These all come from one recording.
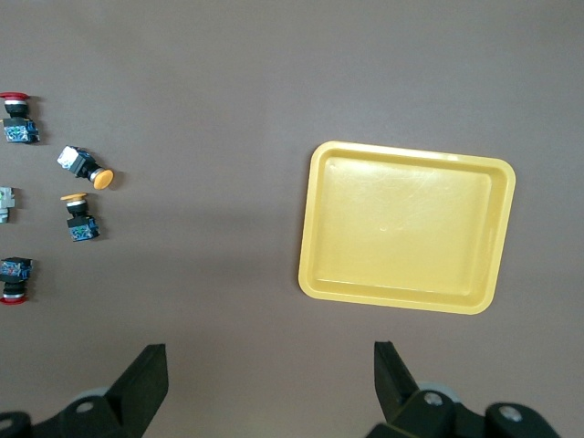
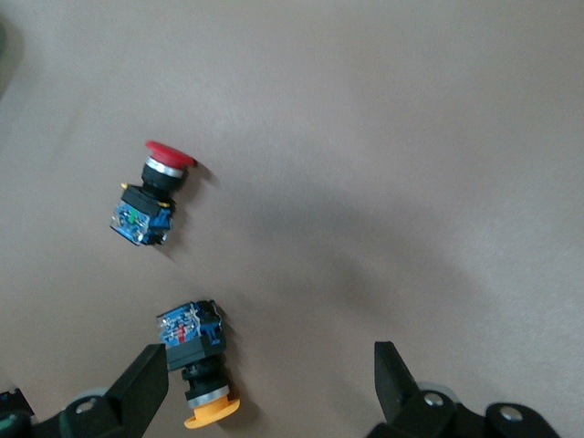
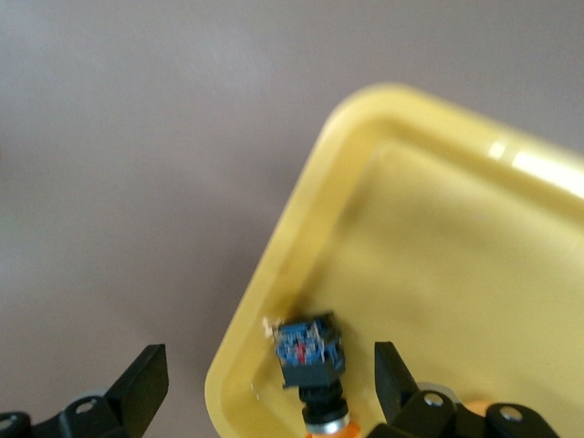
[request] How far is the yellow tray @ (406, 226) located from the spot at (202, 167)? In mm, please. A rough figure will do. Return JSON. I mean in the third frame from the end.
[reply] {"result_mm": 364}
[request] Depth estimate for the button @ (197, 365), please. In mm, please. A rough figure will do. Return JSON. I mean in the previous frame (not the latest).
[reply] {"result_mm": 242}
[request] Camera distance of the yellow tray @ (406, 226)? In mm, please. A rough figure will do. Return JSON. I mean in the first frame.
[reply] {"result_mm": 607}
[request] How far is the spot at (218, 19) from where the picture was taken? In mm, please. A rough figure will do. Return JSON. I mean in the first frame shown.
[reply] {"result_mm": 564}
